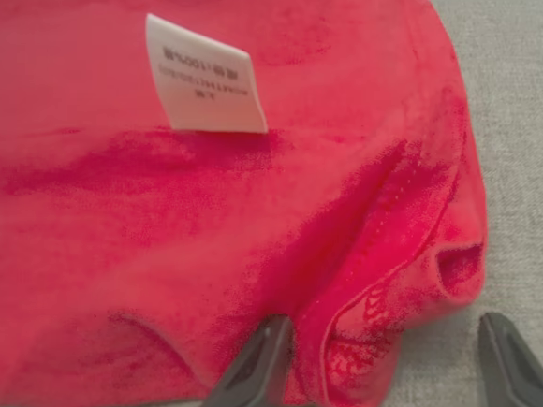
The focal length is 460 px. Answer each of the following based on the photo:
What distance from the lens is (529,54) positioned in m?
0.18

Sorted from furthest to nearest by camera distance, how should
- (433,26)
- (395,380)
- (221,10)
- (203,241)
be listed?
1. (221,10)
2. (433,26)
3. (203,241)
4. (395,380)

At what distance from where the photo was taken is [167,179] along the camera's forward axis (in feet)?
0.46

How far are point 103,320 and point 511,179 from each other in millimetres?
113

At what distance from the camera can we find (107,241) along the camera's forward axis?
0.13 metres

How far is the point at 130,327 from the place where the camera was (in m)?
0.10

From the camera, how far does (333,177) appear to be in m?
0.12

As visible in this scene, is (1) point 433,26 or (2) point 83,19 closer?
(1) point 433,26

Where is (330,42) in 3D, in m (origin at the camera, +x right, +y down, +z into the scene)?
(0.024, -0.063, 0.194)

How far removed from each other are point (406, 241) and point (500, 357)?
1.38 inches

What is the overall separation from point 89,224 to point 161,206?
19mm

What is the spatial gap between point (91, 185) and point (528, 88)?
0.490 feet

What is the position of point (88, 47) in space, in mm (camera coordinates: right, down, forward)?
(-71, -61, 216)

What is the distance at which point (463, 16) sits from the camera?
0.721 feet

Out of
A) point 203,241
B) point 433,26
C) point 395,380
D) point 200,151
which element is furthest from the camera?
point 433,26

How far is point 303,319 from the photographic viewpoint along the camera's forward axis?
102 millimetres

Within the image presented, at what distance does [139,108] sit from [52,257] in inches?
2.24

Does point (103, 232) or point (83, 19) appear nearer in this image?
point (103, 232)

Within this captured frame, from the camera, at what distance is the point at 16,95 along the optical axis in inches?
7.41

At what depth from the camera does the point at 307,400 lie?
0.09 meters

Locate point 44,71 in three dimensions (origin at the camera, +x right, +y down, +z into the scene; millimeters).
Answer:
(-82, -47, 202)

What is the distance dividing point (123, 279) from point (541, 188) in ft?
0.37

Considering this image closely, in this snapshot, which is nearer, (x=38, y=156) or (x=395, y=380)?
(x=395, y=380)
